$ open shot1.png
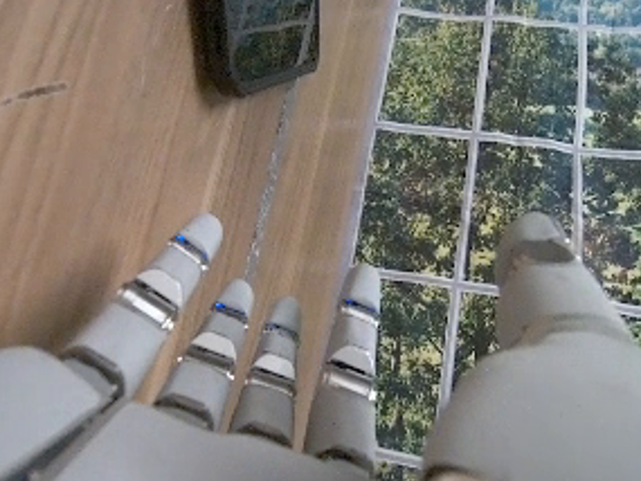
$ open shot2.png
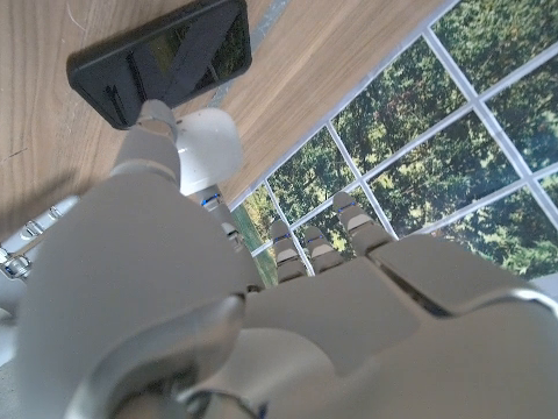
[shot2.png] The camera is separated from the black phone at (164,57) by 9 inches.
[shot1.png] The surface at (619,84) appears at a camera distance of 28 inches.
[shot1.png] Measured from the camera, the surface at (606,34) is 29 inches away.
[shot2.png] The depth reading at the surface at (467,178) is 17 inches.
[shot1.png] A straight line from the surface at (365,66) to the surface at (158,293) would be 23 inches long.
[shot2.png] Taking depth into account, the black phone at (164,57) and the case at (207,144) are 6 inches apart.
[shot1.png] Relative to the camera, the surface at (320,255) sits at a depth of 20 inches.
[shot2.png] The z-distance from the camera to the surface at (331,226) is 22 inches.
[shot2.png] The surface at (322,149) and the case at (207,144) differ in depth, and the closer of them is the case at (207,144).
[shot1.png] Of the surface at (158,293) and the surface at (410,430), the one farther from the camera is the surface at (410,430).
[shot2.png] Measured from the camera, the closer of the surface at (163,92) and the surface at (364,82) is the surface at (163,92).
